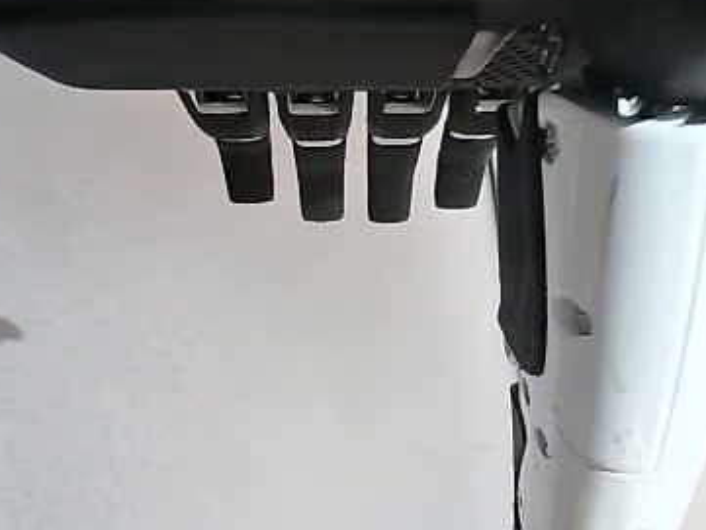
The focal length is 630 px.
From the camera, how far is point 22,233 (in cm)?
60.9

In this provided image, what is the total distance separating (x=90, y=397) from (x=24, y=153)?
0.818 feet

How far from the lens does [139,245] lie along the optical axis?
71.3cm

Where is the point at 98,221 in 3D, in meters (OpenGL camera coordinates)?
(-0.269, 0.046, -0.676)

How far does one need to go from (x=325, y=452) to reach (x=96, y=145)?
50.9 cm

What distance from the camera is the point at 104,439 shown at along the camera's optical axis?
64.7 cm

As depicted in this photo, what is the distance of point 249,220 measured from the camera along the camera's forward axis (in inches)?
33.39

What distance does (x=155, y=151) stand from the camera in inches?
29.48

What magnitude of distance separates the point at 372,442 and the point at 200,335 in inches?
14.34

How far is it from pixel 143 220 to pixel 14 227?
14.3cm

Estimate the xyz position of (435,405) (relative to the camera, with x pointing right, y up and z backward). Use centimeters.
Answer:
(14.7, -25.3, -114.0)

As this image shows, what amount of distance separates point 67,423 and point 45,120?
0.302 metres

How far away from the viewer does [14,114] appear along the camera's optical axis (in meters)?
0.621

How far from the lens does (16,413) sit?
582 millimetres

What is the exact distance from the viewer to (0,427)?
0.569m

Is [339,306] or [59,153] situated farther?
[339,306]

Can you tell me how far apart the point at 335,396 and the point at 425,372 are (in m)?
0.249

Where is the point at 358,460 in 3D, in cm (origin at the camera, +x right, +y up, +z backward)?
(0.9, -29.3, -95.6)

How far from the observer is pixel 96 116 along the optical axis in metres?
0.691
